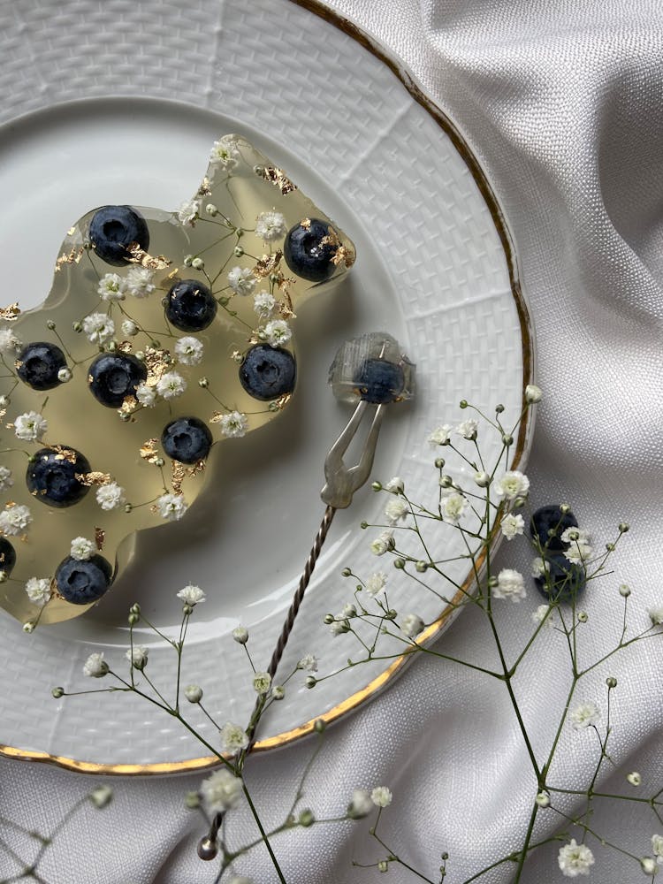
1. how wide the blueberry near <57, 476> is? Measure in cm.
1.6
